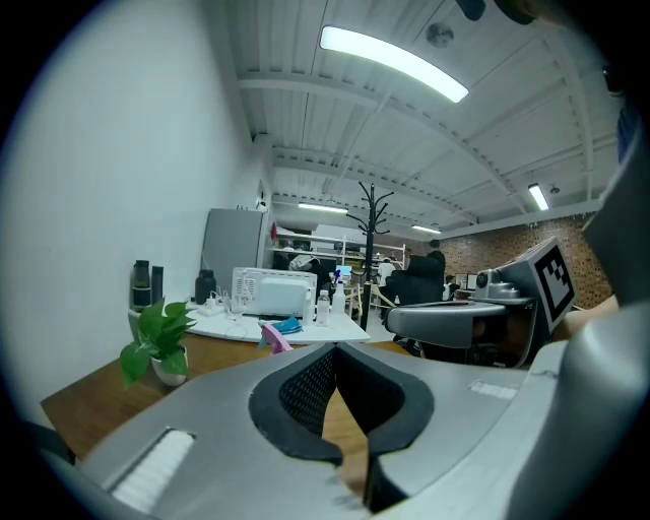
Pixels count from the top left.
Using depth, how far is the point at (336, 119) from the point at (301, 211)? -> Around 256.7 centimetres.
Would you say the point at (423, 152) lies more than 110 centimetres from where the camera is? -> Yes
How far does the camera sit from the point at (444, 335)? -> Around 8.7 centimetres.
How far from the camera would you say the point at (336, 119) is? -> Maybe 149.2 centimetres.
